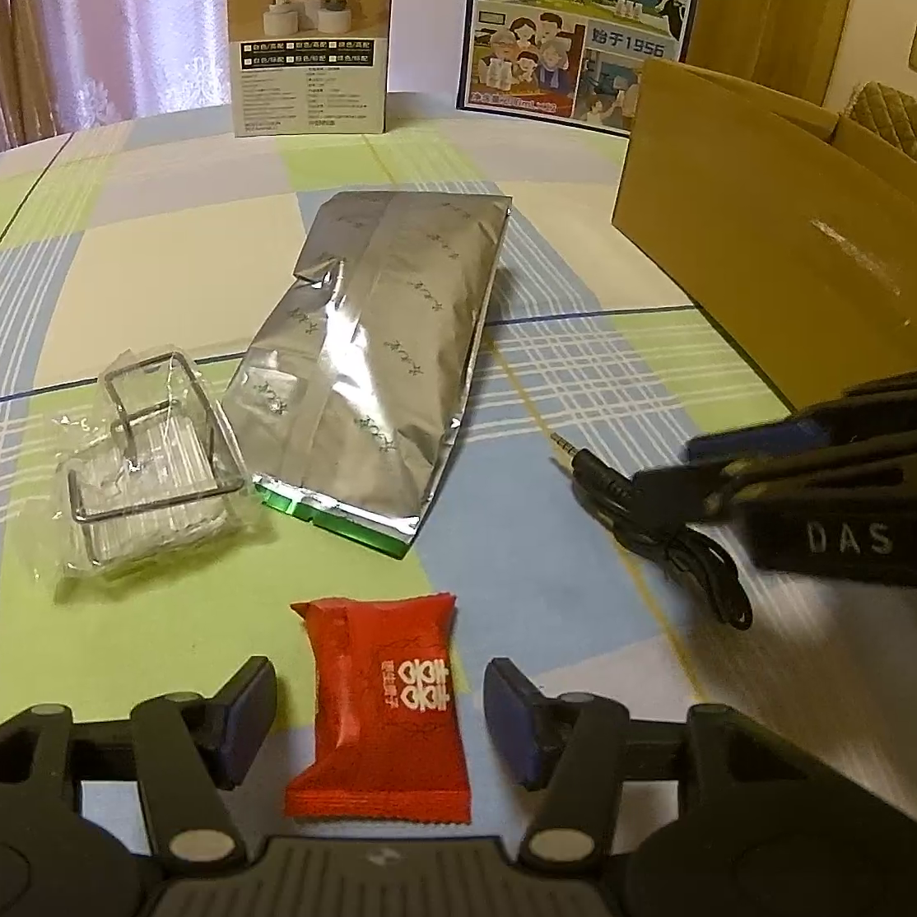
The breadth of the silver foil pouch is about three inches.
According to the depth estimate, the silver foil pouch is eight inches from the camera.
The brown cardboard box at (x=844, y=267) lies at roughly eight inches from the camera.
